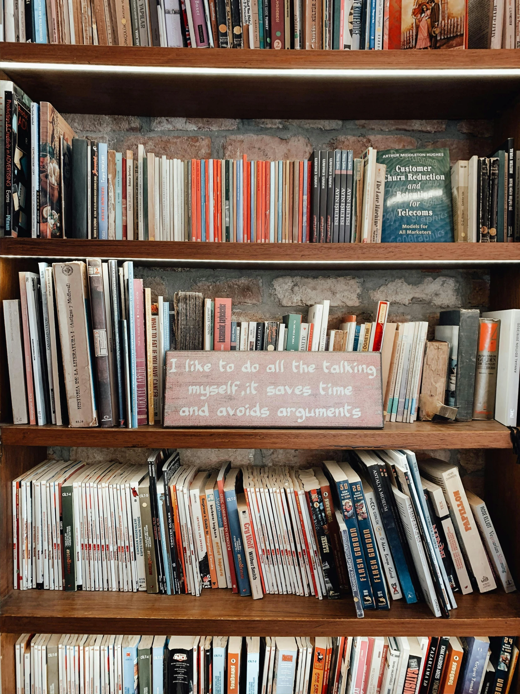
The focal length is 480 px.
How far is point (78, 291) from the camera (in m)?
0.850
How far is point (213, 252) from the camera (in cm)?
85.0
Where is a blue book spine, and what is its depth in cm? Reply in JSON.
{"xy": [132, 345], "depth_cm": 86.8}
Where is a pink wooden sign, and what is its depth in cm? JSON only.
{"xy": [272, 391], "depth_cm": 87.6}
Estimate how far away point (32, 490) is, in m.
0.927
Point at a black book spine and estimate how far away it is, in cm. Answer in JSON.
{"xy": [100, 340], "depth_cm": 86.0}
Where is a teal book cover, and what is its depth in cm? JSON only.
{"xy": [416, 196], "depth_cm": 94.2}
